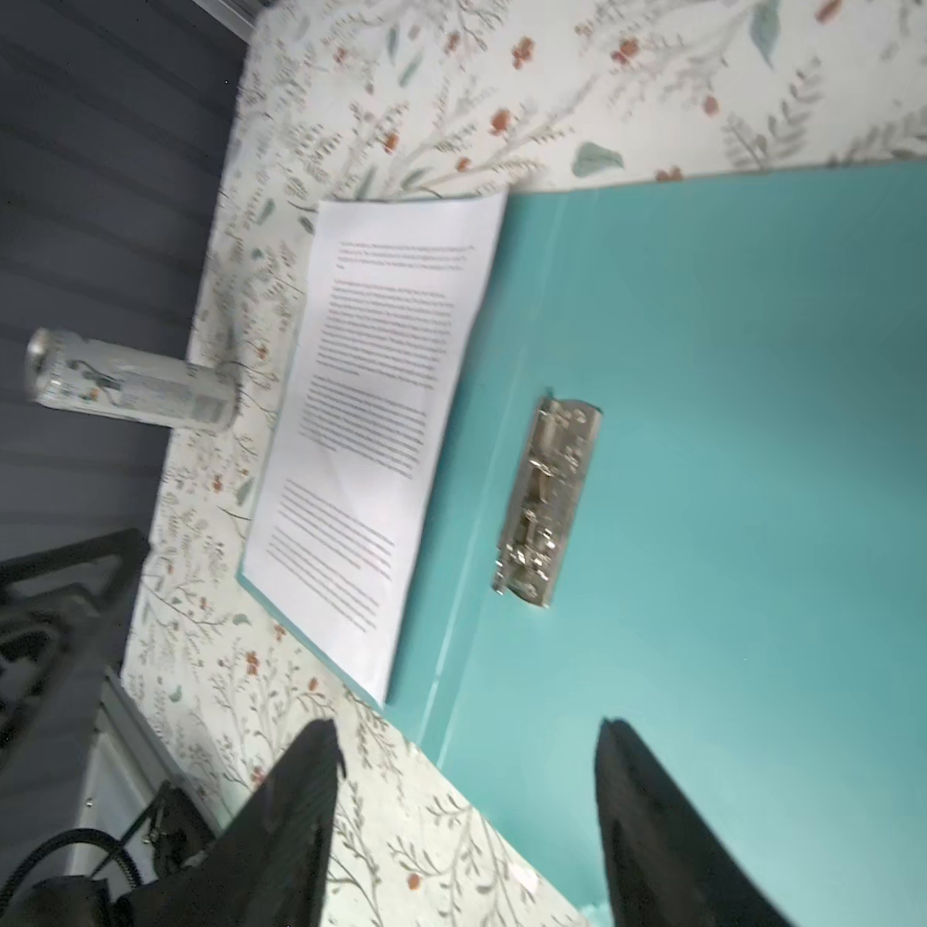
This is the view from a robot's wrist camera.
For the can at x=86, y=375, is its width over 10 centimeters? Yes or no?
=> no
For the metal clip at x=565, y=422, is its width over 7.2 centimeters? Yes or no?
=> no
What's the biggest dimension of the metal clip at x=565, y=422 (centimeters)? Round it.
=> 10 centimeters
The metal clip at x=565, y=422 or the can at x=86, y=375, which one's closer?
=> the metal clip
